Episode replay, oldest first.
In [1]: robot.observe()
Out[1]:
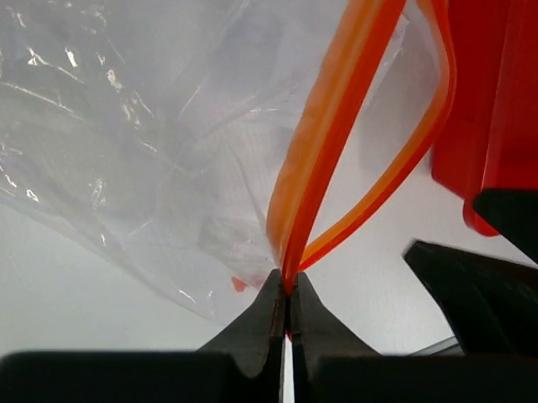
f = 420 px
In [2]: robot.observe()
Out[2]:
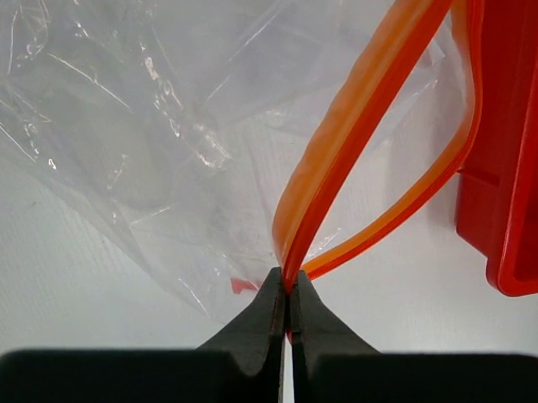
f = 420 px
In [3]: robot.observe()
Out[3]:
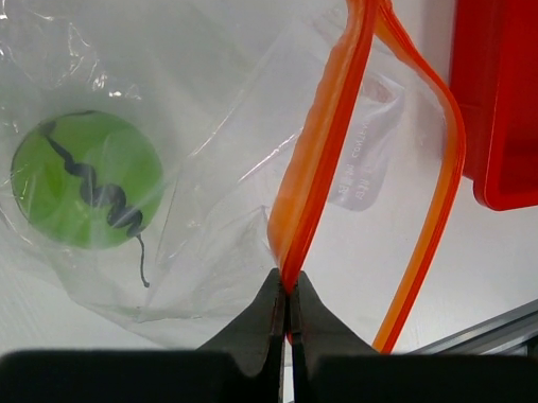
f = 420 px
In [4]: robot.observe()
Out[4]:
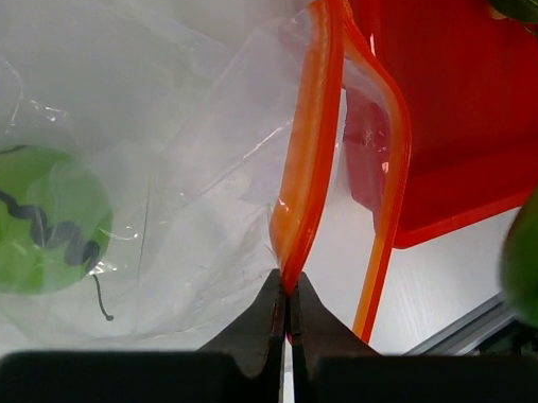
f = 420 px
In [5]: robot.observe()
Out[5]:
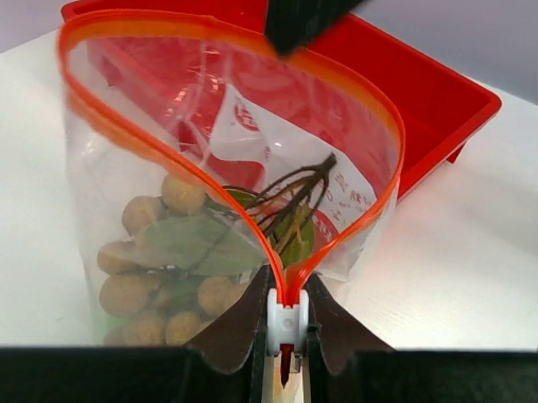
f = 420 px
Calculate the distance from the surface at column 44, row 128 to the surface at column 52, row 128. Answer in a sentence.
A straight line from the surface at column 44, row 128 to the surface at column 52, row 128 would be 0.9cm long.
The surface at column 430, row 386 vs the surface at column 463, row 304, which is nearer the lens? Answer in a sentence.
Between the surface at column 430, row 386 and the surface at column 463, row 304, the lens is nearest to the surface at column 430, row 386.
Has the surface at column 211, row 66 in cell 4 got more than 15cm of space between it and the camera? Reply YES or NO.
YES
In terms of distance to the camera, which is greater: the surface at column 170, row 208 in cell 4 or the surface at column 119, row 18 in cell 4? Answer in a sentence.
Seen from the camera, of the surface at column 170, row 208 in cell 4 and the surface at column 119, row 18 in cell 4 the further one is the surface at column 170, row 208 in cell 4.
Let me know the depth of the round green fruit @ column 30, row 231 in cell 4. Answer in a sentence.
The round green fruit @ column 30, row 231 in cell 4 appears at a camera distance of 26.8cm.
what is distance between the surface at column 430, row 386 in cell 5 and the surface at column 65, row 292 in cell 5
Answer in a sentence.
A string stretched from the surface at column 430, row 386 in cell 5 to the surface at column 65, row 292 in cell 5 would measure 37.6cm.
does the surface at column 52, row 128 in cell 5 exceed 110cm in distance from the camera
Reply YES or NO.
NO
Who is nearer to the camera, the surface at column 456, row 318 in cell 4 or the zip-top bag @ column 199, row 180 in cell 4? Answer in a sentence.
Out of the surface at column 456, row 318 in cell 4 and the zip-top bag @ column 199, row 180 in cell 4, closest to the camera is the zip-top bag @ column 199, row 180 in cell 4.
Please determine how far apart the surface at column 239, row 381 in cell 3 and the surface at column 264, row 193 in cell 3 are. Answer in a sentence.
The estimated distance from the surface at column 264, row 193 in cell 3 to the surface at column 239, row 381 in cell 3 is 29.3cm.
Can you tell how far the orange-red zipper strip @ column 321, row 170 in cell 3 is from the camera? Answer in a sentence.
The distance between the lens and the orange-red zipper strip @ column 321, row 170 in cell 3 is 13.6cm.
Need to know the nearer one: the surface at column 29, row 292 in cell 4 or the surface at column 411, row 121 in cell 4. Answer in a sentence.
Checking the surface at column 29, row 292 in cell 4 against the surface at column 411, row 121 in cell 4, the one with less depth is the surface at column 29, row 292 in cell 4.
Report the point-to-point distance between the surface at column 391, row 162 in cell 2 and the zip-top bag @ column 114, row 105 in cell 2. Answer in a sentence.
The surface at column 391, row 162 in cell 2 and the zip-top bag @ column 114, row 105 in cell 2 are 19.2cm apart.
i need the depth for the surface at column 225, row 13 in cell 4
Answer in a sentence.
From the look of it, the surface at column 225, row 13 in cell 4 is 28.5cm from the camera.
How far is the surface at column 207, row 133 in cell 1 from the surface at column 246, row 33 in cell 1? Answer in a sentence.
A string stretched from the surface at column 207, row 133 in cell 1 to the surface at column 246, row 33 in cell 1 would measure 6.6cm.
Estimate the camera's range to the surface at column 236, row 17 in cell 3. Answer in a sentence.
Measured from the camera, the surface at column 236, row 17 in cell 3 is 29.6cm away.
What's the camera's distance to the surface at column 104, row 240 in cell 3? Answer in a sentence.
Looking through the camera, the surface at column 104, row 240 in cell 3 is about 30.6cm away.
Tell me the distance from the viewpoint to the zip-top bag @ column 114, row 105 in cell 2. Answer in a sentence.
Looking through the camera, the zip-top bag @ column 114, row 105 in cell 2 is about 25.7cm away.
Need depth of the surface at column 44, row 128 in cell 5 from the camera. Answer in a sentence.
The estimated depth of the surface at column 44, row 128 in cell 5 from the camera is 47.7cm.
